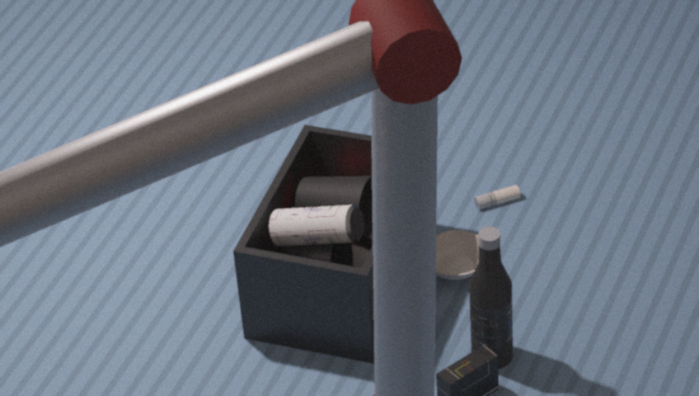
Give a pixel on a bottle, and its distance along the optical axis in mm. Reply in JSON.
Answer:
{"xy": [491, 299], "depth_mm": 2967}

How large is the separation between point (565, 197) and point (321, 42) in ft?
3.71

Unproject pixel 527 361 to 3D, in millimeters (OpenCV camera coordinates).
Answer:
(254, 234, 3062)

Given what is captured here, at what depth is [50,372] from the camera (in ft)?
10.18

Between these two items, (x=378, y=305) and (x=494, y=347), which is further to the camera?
(x=494, y=347)

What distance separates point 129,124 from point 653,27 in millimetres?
1605

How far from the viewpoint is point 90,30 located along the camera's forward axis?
3762 mm

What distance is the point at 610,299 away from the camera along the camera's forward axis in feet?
10.34

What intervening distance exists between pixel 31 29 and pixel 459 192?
0.89 m

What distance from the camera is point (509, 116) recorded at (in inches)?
137.88

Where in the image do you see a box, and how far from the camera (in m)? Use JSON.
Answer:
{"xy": [470, 375], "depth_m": 2.961}

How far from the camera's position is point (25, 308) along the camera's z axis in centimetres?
321.3

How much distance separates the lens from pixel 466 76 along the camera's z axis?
3.59 metres

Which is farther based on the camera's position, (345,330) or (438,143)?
(438,143)

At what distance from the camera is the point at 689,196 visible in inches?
130.71

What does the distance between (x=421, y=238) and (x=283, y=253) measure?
701mm

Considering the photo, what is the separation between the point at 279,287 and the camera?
3042 mm

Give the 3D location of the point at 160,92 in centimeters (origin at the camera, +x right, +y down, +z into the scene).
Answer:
(-31.9, -17.7, 361.0)
